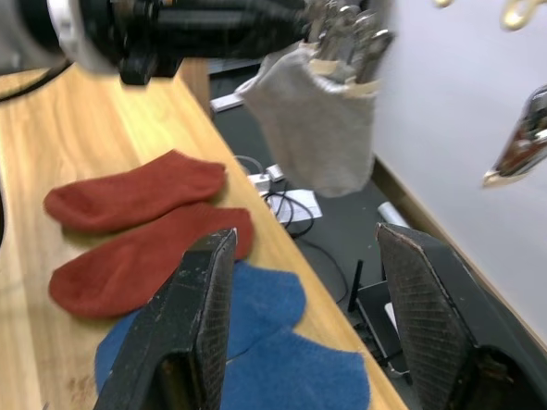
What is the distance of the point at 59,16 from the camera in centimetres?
16.1

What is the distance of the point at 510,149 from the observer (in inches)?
6.86

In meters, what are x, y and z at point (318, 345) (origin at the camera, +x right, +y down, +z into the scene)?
(0.039, 0.121, 0.314)

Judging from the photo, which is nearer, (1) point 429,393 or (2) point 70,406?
(1) point 429,393

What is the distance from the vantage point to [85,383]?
0.949ft

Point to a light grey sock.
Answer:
[317,130]

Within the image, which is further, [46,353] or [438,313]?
[46,353]

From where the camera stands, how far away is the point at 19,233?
372mm

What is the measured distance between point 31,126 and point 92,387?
36.3 centimetres

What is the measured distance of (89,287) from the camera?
0.324 m

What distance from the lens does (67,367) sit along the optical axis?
297 mm

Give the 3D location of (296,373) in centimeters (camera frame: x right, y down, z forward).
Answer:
(1.9, 14.0, 30.2)

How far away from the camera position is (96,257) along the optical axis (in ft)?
1.134

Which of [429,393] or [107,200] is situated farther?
[107,200]

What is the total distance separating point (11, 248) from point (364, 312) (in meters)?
0.845

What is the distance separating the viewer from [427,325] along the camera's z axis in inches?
2.85

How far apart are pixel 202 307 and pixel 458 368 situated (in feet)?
0.150

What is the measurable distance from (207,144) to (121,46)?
0.304 m
